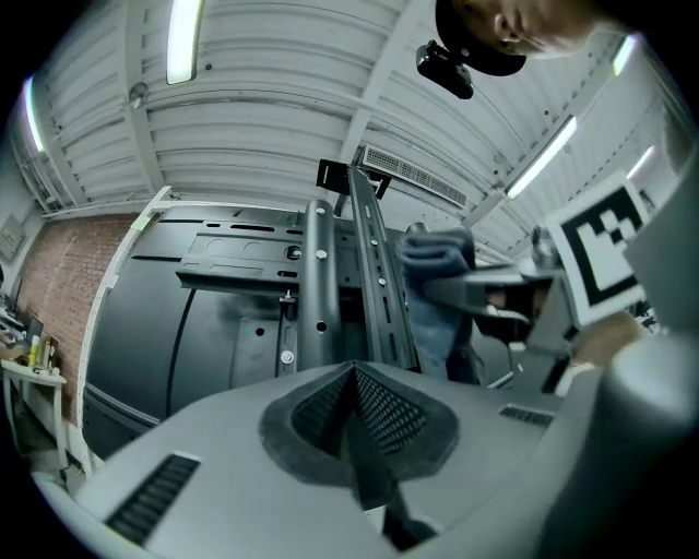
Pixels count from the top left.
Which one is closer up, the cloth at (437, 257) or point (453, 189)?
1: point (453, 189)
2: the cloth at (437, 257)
2
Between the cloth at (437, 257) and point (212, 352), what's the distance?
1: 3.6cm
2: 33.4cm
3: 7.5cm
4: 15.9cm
2
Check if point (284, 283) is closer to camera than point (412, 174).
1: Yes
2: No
1
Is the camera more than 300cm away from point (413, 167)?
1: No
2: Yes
1
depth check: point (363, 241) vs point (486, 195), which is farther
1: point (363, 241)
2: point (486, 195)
2
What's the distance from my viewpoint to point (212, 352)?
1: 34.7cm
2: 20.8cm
2
